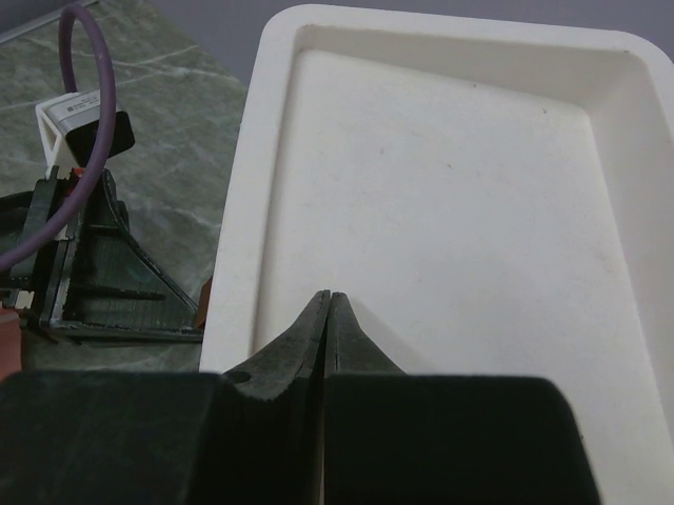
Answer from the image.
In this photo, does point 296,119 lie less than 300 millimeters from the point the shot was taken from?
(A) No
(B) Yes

(B)

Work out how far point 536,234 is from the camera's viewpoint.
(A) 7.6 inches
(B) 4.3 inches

(A)

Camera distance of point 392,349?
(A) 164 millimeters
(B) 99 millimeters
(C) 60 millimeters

(A)

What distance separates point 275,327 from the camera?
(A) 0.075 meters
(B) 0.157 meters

(B)

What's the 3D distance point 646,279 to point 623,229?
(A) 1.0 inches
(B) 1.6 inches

(A)

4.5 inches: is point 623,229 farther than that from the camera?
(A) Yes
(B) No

(A)

